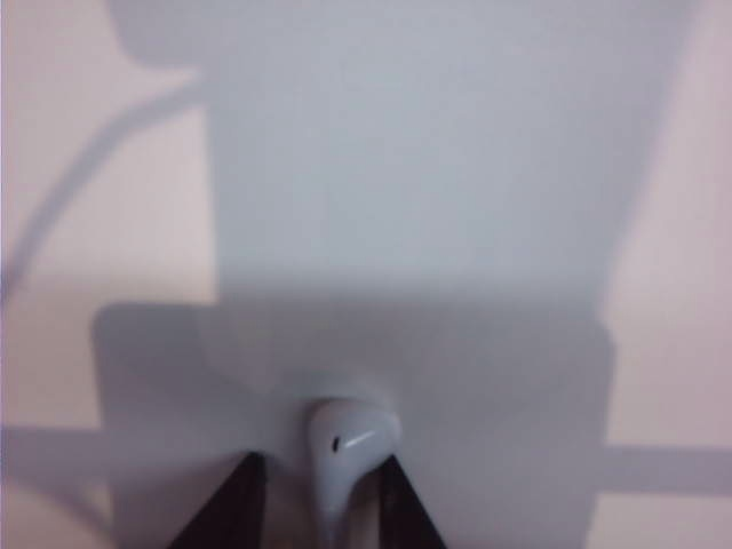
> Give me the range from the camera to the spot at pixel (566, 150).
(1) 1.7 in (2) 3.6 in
(2)
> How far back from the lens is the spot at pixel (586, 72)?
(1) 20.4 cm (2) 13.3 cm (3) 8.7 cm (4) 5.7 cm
(3)
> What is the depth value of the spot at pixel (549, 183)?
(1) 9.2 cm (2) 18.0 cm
(1)
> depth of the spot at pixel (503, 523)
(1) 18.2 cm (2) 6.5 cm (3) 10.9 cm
(3)
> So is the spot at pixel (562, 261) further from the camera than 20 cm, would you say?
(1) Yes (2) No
(2)
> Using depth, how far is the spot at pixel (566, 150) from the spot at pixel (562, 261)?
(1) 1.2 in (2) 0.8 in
(2)
